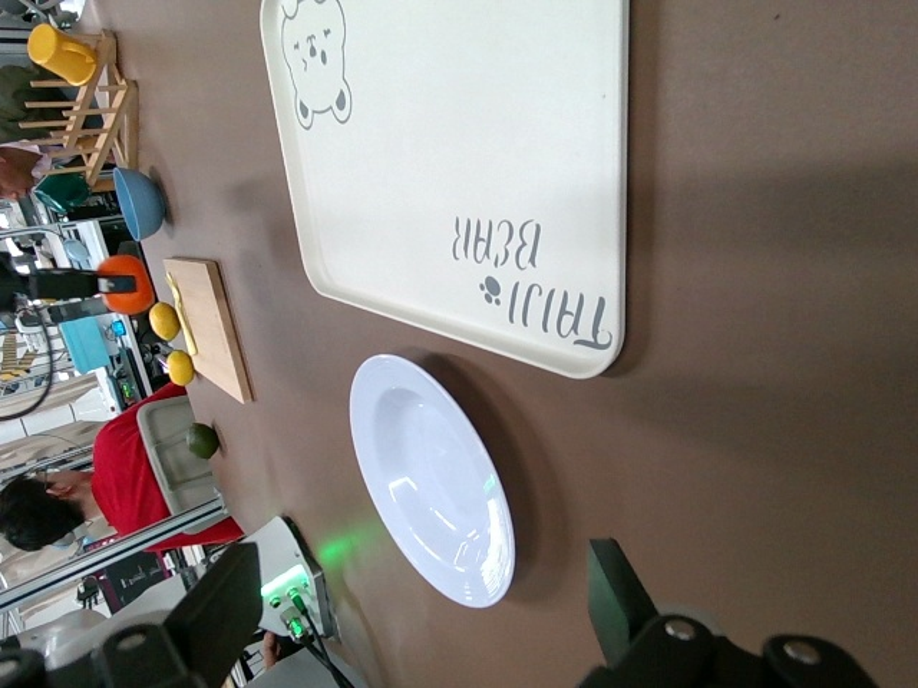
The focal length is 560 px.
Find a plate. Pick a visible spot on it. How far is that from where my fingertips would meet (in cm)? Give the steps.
Where the fingertips would meet: at (425, 548), depth ≈ 16.4 cm
Plate: at (432, 480), depth ≈ 49.3 cm
Ahead = object depth − fingertip depth = 49.3 − 16.4 = 32.9 cm
Right of the fingertips ≈ -1.6 cm
Down from the fingertips ≈ 6.0 cm
Distance = √(ahead² + right² + down²) = √(32.9² + (-1.6)² + 6.0²) = 33.5 cm
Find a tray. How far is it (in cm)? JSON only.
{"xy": [451, 129], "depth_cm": 35.0}
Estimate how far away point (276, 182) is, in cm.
59.6
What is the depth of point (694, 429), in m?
0.278
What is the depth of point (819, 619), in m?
0.255
